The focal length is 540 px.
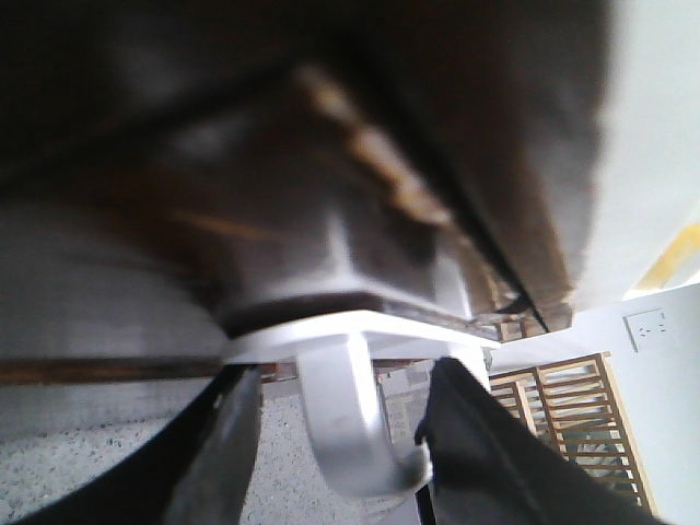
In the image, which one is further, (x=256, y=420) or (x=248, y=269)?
(x=256, y=420)

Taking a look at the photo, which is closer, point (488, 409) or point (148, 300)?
point (148, 300)

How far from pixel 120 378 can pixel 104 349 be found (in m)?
0.035

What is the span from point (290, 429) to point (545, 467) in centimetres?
38.0

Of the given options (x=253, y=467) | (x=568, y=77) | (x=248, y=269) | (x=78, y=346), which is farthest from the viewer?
(x=253, y=467)

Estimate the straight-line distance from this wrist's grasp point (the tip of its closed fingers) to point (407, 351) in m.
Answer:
0.048

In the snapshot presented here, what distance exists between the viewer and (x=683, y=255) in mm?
205

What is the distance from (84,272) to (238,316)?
3.3cm

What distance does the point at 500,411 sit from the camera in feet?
0.294

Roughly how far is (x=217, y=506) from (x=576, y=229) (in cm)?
6.8

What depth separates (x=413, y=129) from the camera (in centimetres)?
3.7

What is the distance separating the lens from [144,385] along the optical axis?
0.131 meters

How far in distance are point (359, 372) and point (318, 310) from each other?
0.023m

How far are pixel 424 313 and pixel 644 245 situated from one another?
0.064 meters

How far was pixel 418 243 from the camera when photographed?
0.064 m

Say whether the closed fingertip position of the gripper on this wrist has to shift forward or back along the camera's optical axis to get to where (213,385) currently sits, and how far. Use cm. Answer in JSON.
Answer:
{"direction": "back", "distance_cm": 2.0}

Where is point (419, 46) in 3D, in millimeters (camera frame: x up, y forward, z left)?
(11, 30, -4)

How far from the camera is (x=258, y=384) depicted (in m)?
0.108

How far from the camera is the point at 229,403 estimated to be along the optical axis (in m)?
0.091

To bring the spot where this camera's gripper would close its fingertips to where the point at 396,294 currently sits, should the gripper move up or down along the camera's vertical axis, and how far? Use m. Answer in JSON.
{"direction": "up", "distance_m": 0.024}

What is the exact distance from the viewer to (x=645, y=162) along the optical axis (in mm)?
67

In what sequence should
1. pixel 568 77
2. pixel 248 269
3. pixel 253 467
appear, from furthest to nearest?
pixel 253 467 > pixel 248 269 > pixel 568 77

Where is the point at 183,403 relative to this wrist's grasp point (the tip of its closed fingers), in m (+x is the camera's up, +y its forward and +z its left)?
(-0.036, 0.114, 0.071)

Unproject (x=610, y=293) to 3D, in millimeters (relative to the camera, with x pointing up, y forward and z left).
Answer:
(-24, 250, -120)

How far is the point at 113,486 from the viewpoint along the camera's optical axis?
6.8 cm

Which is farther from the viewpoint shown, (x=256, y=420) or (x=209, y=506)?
(x=256, y=420)

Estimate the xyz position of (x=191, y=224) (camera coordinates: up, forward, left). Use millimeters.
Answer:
(1, 46, 14)
